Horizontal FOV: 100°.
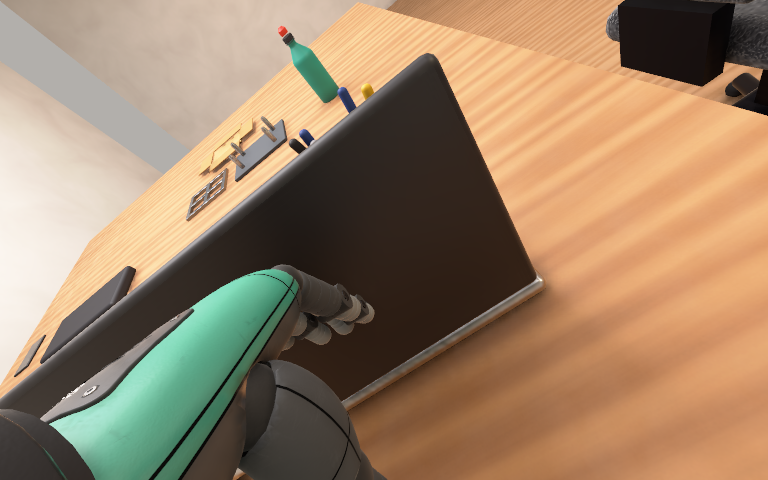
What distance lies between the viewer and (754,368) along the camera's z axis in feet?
0.754

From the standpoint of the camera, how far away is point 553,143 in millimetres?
440

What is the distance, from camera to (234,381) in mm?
80

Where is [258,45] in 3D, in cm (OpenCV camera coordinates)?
(-146.6, -227.1, 377.8)

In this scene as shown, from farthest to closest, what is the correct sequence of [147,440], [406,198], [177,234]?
[177,234] > [406,198] > [147,440]

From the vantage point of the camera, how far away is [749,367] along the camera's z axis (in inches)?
9.11

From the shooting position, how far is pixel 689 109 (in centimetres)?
36.2

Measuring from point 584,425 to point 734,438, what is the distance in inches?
3.44

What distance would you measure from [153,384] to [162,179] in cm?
205.4

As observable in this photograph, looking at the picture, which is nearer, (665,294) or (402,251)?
(402,251)

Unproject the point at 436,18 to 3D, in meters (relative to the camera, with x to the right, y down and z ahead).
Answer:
(0.472, -1.993, 2.911)

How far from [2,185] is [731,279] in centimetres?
306.6

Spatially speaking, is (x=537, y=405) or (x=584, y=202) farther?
(x=584, y=202)

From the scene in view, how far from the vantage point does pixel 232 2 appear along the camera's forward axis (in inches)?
136.97

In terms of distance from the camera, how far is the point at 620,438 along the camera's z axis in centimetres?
24.7

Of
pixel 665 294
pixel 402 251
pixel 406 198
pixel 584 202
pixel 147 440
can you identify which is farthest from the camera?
pixel 584 202

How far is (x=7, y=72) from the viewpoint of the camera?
2.450 metres

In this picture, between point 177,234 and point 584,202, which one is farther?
point 177,234

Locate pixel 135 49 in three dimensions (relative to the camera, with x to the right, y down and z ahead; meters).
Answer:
(-2.673, -2.049, 3.479)

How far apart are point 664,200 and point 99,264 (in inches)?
75.56

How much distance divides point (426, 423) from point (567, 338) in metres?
0.161

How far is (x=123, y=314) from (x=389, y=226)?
0.181 m

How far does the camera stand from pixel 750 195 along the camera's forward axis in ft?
0.943
